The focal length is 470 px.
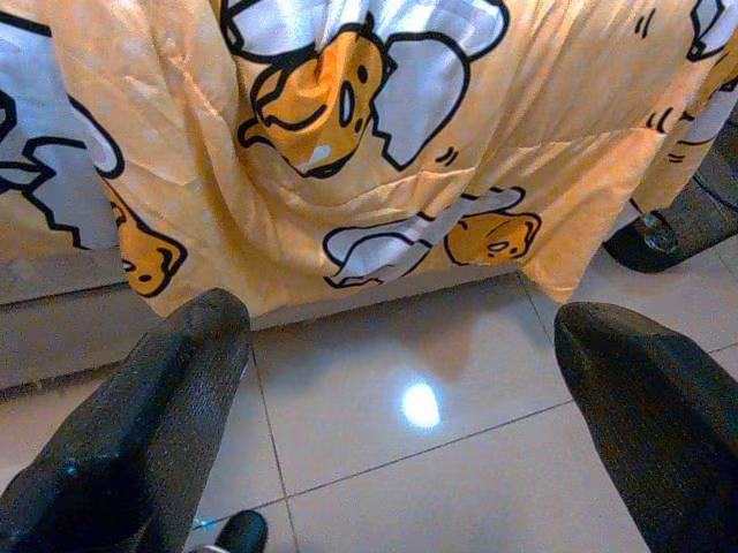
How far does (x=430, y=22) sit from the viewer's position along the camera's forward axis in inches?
13.29

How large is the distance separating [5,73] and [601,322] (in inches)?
13.65

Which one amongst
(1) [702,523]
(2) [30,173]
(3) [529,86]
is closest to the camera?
(1) [702,523]

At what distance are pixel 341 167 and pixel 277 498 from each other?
0.529 m

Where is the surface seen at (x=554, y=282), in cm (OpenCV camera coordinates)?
(24.7, 1.1, 63.1)

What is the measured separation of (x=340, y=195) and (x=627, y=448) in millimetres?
349

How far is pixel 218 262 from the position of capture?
39.4cm

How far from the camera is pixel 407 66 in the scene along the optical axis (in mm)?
349

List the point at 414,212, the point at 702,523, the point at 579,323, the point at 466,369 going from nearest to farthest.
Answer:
the point at 702,523 → the point at 579,323 → the point at 414,212 → the point at 466,369

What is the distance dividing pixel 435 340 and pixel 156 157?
24.53 inches

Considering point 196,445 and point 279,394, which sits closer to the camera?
point 196,445

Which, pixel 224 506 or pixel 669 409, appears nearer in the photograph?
pixel 669 409

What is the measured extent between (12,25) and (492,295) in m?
0.791

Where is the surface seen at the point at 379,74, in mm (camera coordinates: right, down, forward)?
(7, -148, 344)

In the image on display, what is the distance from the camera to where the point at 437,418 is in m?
0.782

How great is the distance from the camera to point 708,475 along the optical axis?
0.200 feet

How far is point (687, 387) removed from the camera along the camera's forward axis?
6.5 cm

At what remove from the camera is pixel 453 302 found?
879 mm

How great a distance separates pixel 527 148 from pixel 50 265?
18.37 inches

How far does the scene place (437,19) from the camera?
1.109 ft

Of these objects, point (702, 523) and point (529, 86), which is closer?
point (702, 523)

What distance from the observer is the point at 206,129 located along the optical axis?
0.302m

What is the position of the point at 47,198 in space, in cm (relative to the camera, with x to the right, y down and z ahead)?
(-23.6, -5.6, 33.9)
